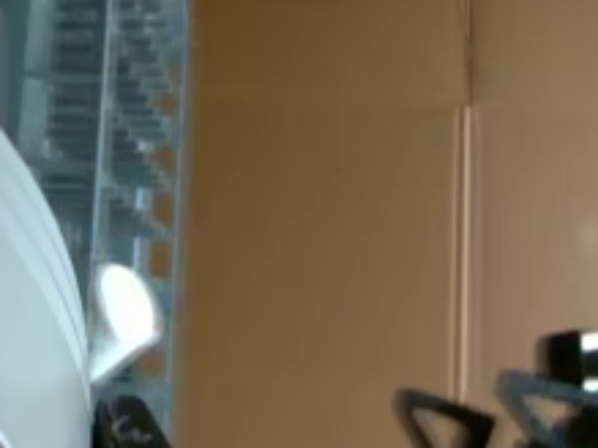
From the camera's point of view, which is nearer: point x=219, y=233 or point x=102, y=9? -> point x=102, y=9
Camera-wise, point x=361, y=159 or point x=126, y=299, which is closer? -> point x=126, y=299
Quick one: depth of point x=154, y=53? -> ~32.6 inches
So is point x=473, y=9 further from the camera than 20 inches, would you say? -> yep
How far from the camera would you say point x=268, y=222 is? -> ~46.8 inches
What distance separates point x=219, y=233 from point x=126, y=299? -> ~24.1 inches
